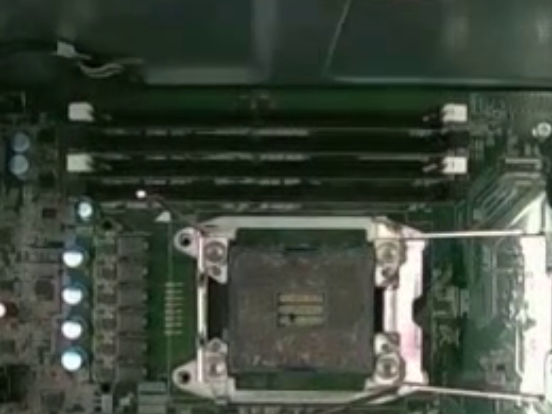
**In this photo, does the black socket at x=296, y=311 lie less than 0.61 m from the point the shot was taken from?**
Yes

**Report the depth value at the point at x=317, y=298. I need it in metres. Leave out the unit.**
0.34

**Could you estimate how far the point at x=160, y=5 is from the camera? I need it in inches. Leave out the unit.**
10

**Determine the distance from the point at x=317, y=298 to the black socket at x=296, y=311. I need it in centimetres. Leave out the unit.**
1

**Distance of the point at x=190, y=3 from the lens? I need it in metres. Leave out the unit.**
0.25

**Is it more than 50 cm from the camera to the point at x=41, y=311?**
No

